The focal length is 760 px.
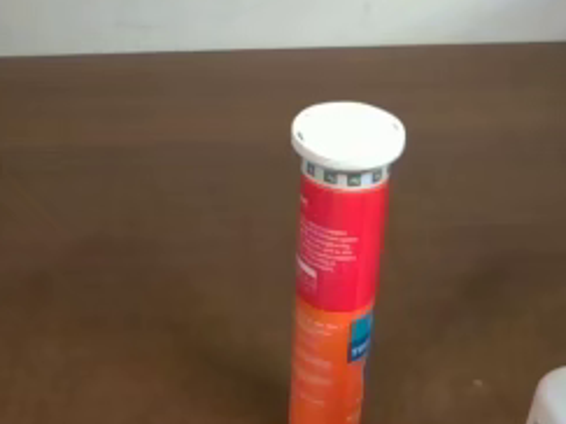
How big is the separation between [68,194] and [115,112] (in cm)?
10.6

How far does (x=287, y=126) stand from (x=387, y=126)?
0.948 ft

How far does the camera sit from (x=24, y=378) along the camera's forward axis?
33.1 centimetres

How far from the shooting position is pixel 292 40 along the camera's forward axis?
63.3 cm

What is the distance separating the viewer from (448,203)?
1.474 feet

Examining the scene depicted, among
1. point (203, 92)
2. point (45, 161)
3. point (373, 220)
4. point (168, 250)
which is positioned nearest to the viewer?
point (373, 220)

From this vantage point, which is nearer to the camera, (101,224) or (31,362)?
(31,362)

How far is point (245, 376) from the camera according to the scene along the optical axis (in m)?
0.336

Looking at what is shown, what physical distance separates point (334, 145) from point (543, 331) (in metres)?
0.188

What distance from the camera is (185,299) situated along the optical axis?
37.6 centimetres

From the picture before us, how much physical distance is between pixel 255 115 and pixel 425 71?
0.502ft

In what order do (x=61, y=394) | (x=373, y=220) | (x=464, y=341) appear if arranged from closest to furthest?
(x=373, y=220) → (x=61, y=394) → (x=464, y=341)

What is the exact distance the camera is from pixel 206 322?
0.363 meters

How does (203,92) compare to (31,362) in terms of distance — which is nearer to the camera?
(31,362)

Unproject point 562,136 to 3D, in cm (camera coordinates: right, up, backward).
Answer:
(18.7, 5.2, -51.8)

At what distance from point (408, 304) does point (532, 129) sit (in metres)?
0.211

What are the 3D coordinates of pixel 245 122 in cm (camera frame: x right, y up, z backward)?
(-2.7, 6.3, -52.6)

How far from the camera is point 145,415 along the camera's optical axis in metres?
0.318

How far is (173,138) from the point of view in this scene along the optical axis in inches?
19.89

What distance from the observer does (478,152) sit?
499mm

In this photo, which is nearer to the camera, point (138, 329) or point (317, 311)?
point (317, 311)

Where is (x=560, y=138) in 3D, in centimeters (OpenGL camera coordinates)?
(18.4, 5.0, -51.5)

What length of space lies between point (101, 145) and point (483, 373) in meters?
0.284
